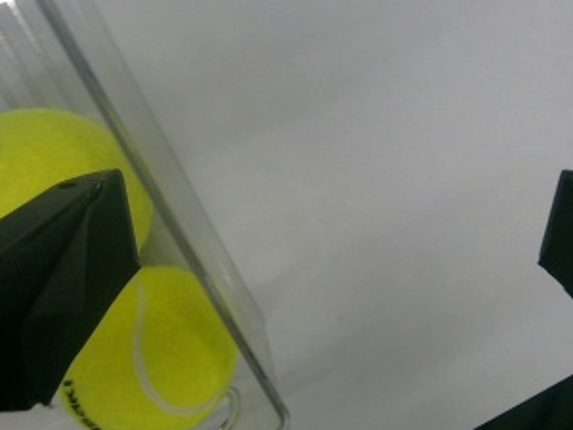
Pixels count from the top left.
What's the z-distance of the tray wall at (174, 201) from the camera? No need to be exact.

19 cm

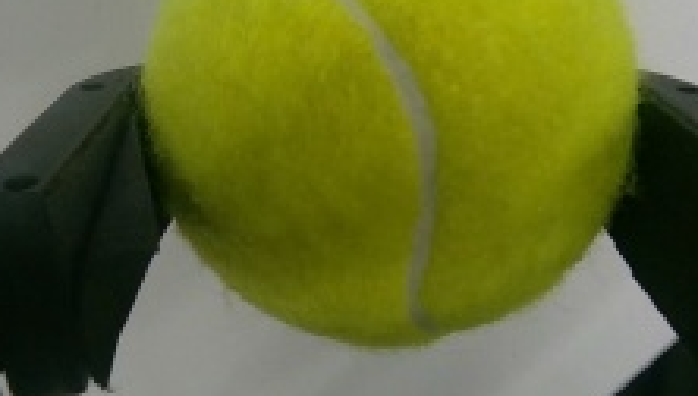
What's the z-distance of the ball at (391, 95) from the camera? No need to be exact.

8 cm

